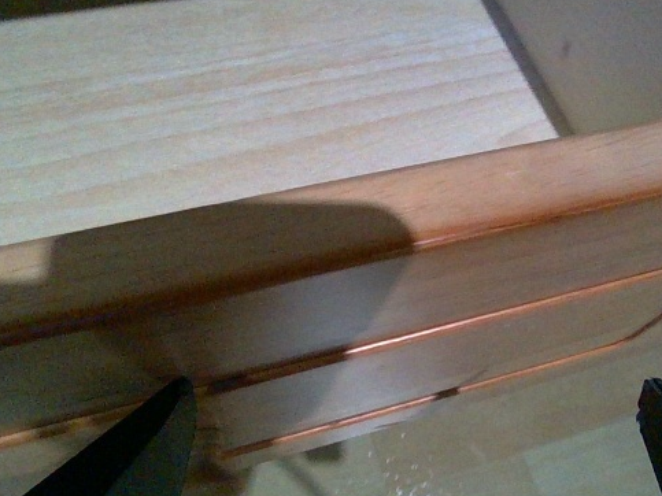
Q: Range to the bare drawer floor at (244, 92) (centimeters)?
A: 23.7
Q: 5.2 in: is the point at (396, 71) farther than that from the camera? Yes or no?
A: Yes.
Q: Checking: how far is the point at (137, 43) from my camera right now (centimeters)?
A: 25.1
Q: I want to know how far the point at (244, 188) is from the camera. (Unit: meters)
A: 0.214
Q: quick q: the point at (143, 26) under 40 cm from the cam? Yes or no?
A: Yes.
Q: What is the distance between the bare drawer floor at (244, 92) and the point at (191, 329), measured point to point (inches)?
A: 6.8
